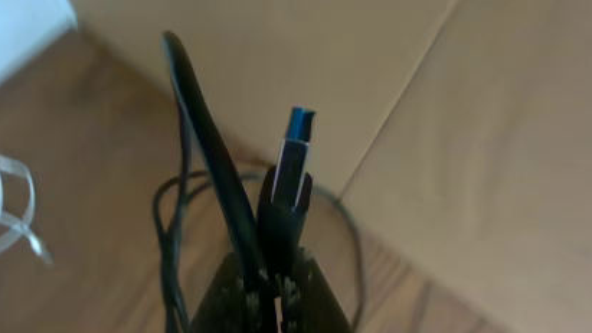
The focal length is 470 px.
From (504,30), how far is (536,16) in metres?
0.02

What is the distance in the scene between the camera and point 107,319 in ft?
1.48

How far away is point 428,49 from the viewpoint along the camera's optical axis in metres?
0.27

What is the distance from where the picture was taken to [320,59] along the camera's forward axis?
337mm

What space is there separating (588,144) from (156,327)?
1.273 feet

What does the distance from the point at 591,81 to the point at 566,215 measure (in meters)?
0.12

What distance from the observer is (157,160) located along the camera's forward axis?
0.52 metres

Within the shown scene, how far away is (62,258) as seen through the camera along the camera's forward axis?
0.47m

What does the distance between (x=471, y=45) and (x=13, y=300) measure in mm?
463

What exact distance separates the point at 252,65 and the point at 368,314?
27.2 centimetres

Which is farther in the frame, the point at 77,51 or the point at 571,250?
the point at 77,51

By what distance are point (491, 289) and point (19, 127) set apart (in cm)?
52.9

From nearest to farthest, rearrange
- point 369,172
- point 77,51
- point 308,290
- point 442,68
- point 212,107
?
1. point 308,290
2. point 442,68
3. point 369,172
4. point 212,107
5. point 77,51

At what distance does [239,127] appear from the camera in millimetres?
515

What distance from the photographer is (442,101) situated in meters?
0.30

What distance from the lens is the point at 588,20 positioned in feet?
0.67

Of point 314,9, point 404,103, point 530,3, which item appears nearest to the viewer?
point 530,3

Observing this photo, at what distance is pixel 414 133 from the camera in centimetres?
33.9

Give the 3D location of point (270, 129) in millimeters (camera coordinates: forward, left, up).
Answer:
(473, 27, 38)

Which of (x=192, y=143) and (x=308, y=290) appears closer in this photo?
(x=308, y=290)

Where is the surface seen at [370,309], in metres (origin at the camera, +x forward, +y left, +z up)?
(0.487, -0.074, -0.142)

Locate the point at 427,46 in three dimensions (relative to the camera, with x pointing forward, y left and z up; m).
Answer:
(0.269, -0.075, 0.069)

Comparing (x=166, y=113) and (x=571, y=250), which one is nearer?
(x=571, y=250)
